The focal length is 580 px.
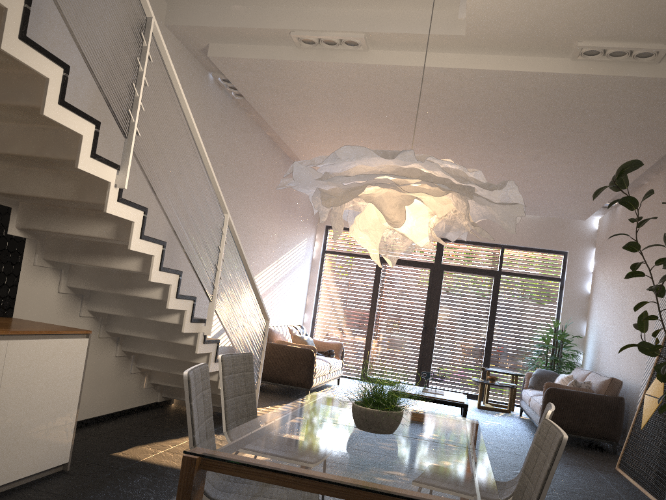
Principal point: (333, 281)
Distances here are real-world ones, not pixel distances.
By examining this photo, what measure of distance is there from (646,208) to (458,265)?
12.4ft

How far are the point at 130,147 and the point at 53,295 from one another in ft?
5.12

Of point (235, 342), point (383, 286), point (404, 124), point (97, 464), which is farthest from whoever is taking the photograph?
point (383, 286)

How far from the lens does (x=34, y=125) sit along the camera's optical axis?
3.06 meters

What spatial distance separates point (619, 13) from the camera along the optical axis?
4001 millimetres

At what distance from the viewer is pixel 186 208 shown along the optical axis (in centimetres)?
399

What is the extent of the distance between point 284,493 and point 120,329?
293 centimetres

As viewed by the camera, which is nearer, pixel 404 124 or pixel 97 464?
pixel 97 464

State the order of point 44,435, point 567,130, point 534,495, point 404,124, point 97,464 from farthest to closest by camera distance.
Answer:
point 404,124
point 567,130
point 97,464
point 44,435
point 534,495

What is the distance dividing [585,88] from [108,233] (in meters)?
4.04

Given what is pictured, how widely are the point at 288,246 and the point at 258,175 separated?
199 cm

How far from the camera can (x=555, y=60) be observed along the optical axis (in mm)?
4737

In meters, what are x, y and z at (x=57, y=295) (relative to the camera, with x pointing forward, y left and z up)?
(4.23, 2.02, -0.10)

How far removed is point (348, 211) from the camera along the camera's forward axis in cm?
308

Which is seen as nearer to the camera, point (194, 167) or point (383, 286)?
point (194, 167)

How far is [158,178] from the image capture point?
3.59 meters

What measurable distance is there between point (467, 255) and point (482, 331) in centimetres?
146

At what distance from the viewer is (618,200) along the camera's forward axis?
5114 mm

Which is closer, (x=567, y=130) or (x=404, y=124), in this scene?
(x=567, y=130)

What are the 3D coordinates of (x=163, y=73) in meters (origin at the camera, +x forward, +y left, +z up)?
(3.49, 1.03, 1.26)

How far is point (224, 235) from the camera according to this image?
4668 mm

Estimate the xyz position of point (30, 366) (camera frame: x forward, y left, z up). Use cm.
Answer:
(318, 167, -47)

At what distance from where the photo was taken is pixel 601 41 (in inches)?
173
